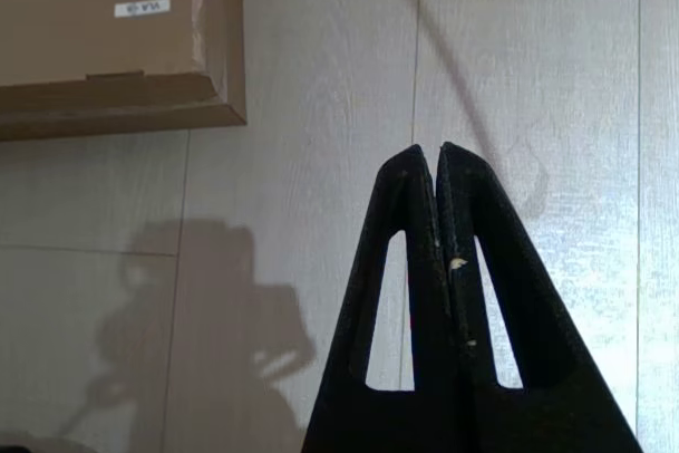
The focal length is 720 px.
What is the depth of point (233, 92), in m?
0.60
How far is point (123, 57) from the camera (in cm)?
50.4
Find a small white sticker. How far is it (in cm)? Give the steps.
Position in the image: (144, 7)
Edges: (114, 11), (170, 4)
Size in pixels = √((170 - 114)² + (11 - 4)²) = 56 px
Real size ≈ 4.1 cm
Depth = focal length · real size / size in pixels = 720 · 4.1 / 56 = 52.7 cm
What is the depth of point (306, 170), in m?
0.65
